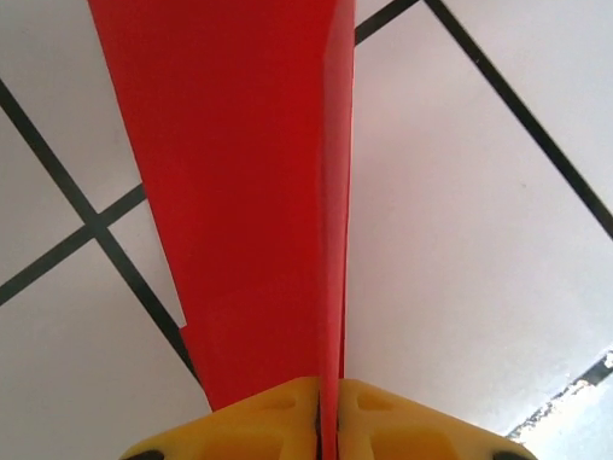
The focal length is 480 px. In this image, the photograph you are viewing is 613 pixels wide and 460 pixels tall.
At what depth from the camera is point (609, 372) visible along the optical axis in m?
0.111

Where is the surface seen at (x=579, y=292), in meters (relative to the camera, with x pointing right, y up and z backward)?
(0.066, -0.015, -0.112)

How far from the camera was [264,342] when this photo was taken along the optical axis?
0.373 ft

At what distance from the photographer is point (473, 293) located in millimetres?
113

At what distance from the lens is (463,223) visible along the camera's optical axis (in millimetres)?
114

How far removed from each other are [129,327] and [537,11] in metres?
0.127

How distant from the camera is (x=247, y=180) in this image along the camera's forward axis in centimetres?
11.6

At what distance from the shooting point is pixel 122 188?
0.117 m

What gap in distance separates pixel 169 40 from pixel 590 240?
4.48 inches

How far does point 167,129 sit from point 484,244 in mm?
82

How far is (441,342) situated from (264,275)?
0.045 m

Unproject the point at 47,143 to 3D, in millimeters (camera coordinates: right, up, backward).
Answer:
(-63, 21, -118)

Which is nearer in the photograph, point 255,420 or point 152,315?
point 255,420

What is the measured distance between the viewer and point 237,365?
0.372ft

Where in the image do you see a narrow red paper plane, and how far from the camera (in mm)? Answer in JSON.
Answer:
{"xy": [239, 176], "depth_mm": 116}

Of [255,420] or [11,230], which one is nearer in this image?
[255,420]

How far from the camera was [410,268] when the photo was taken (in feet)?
0.373

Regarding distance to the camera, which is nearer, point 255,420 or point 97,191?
point 255,420
